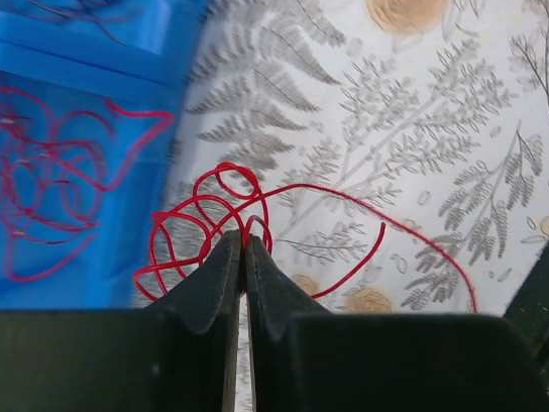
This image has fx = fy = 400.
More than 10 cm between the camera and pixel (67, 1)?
yes
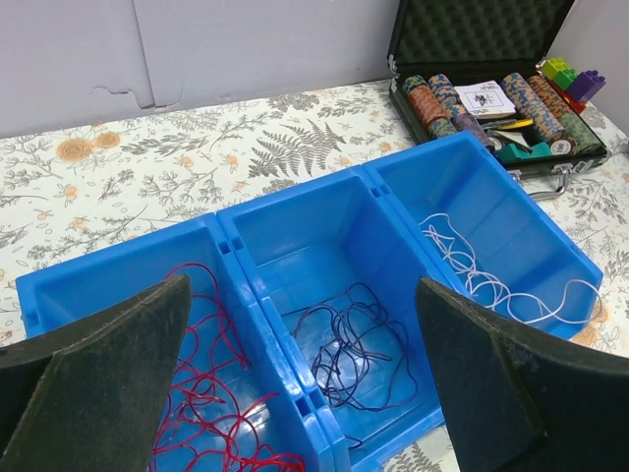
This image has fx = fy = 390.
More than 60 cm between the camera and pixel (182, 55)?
no
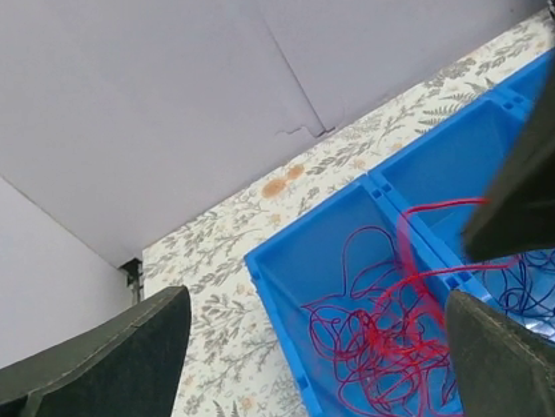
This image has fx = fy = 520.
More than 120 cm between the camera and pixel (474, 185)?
no
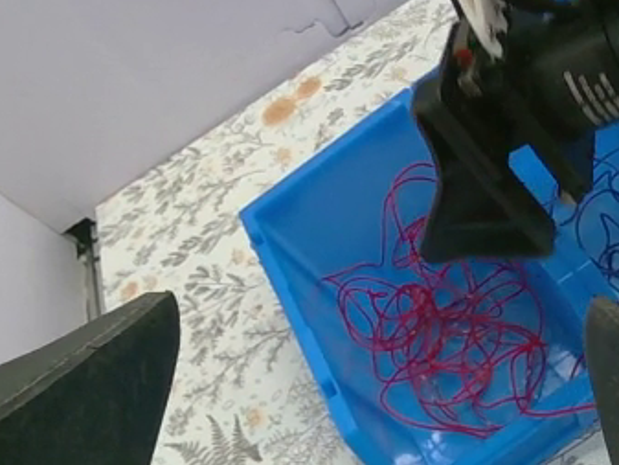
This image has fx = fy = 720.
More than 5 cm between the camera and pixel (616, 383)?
yes
